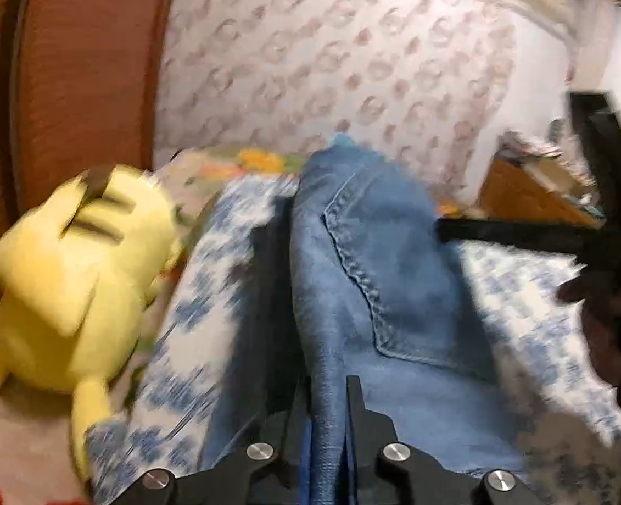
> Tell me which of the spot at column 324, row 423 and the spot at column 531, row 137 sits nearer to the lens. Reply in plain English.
Of the spot at column 531, row 137 and the spot at column 324, row 423, the one nearer the lens is the spot at column 324, row 423.
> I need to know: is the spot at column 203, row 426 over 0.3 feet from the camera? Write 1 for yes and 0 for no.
1
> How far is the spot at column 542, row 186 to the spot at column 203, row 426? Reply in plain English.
The distance separating the spot at column 542, row 186 and the spot at column 203, row 426 is roughly 6.7 feet.
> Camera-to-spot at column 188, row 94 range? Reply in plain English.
From the lens, the spot at column 188, row 94 is about 5.9 feet away.
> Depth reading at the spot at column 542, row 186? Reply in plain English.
In this image, the depth of the spot at column 542, row 186 is roughly 5.2 feet.
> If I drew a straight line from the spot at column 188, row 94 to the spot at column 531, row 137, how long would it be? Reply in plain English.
The vector from the spot at column 188, row 94 to the spot at column 531, row 137 has a length of 7.1 feet.
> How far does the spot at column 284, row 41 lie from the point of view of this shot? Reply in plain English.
The z-distance from the camera to the spot at column 284, row 41 is 5.5 feet.
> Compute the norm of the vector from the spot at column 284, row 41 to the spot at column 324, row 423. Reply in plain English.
The spot at column 284, row 41 and the spot at column 324, row 423 are 6.7 feet apart.
